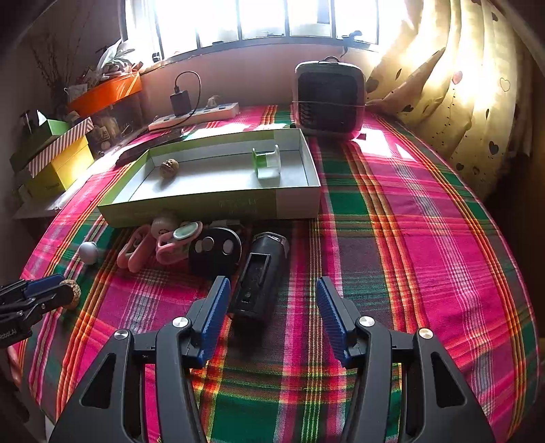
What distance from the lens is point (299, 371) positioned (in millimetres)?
103

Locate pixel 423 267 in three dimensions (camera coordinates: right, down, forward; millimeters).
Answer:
(130, 33, 142)

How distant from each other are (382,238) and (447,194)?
0.157 meters

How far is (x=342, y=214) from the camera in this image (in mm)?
192

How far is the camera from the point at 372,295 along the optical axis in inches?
5.27

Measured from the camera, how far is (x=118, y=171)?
321 millimetres

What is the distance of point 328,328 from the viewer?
8.6cm

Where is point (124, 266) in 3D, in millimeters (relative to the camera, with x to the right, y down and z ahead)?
(-134, 35, 156)

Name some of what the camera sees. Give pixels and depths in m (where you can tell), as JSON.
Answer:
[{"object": "curtain", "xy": [470, 102]}, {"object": "small heater", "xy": [329, 98], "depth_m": 0.266}, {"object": "box", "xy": [211, 204], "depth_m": 0.172}, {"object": "black round fob", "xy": [215, 248], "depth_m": 0.151}]

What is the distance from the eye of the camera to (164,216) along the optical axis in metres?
0.172

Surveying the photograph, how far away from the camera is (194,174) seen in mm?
263

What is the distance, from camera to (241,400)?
9.1cm

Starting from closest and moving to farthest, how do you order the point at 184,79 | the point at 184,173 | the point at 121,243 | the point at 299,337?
the point at 299,337
the point at 121,243
the point at 184,173
the point at 184,79

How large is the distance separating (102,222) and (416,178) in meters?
0.439

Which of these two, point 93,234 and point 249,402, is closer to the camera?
point 249,402

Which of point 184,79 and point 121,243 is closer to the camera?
point 121,243

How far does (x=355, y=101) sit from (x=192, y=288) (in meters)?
0.319

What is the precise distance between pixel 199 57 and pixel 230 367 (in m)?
0.737
